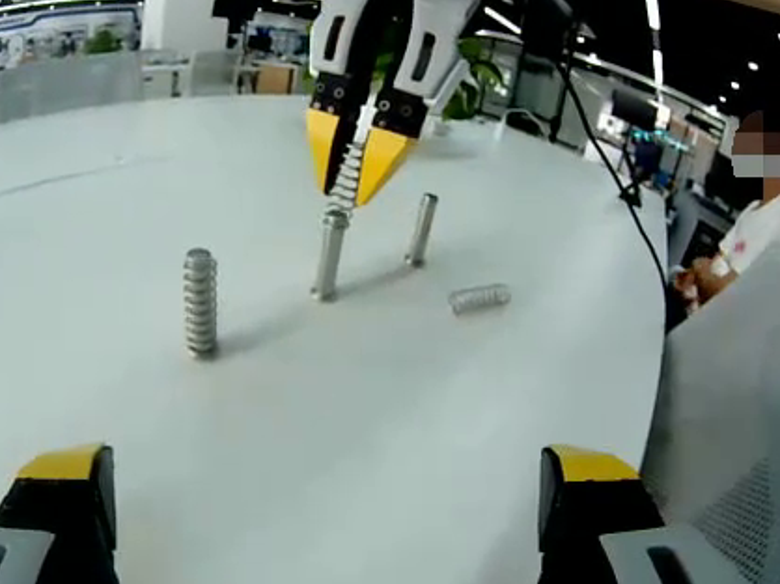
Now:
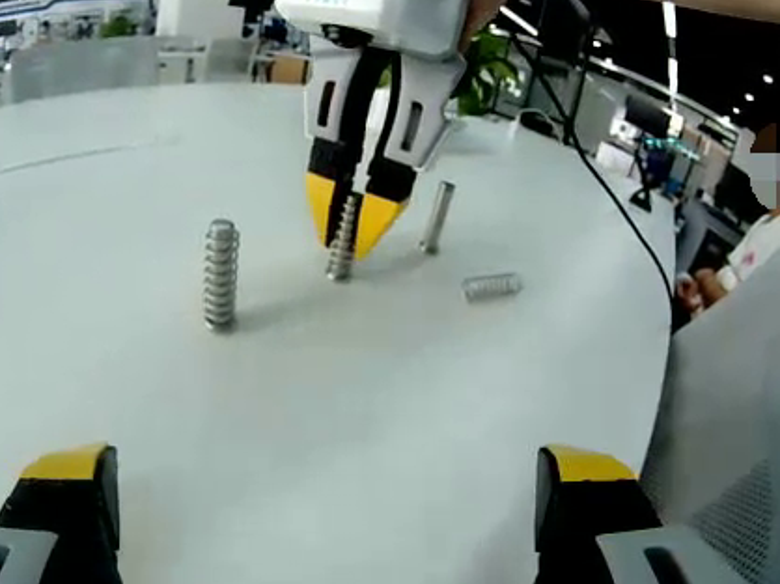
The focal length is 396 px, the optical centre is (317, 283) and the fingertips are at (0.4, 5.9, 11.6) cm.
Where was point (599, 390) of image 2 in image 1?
[595, 395]
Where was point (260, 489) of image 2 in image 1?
[252, 510]
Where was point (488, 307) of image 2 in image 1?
[477, 319]
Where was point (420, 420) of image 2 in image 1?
[412, 438]
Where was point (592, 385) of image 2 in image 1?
[588, 390]
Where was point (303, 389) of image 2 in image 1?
[290, 412]
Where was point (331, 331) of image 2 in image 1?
[319, 349]
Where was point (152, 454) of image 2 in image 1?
[144, 476]
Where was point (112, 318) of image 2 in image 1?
[98, 345]
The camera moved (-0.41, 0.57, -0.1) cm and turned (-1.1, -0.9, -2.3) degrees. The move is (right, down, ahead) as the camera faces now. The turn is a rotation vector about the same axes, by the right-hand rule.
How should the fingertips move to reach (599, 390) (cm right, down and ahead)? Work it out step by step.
In image 1: (595, 395)
Lens distortion: too large to triangulate
Estimated depth: about 19.8 cm
Right of the camera: about 18.0 cm
Down from the camera: about 6.8 cm
From the fingertips = (right, down, depth) - fingertips = (18.0, 6.8, 19.8) - (0.4, 5.9, 11.6) = (17.6, 0.9, 8.2) cm
If I closed now, would that point be between the fingertips? no
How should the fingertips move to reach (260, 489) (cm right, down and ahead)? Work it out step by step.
In image 1: (252, 510)
Lens distortion: too large to triangulate
Estimated depth: about 13.3 cm
Right of the camera: about -2.1 cm
Down from the camera: about 7.7 cm
From the fingertips = (right, down, depth) - fingertips = (-2.1, 7.7, 13.3) - (0.4, 5.9, 11.6) = (-2.5, 1.8, 1.7) cm
If I closed now, would that point be between the fingertips? no
